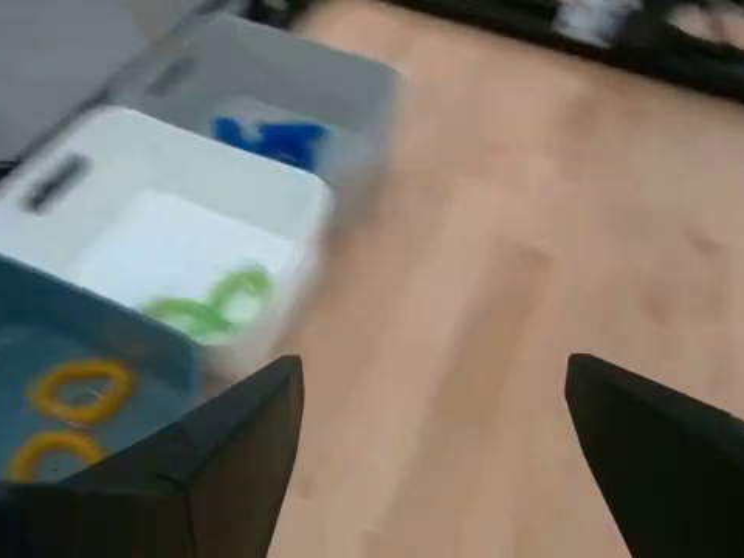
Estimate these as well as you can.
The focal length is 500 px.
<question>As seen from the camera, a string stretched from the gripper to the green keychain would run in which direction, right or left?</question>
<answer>Left</answer>
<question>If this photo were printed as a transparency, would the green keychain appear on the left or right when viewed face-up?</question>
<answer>Left</answer>
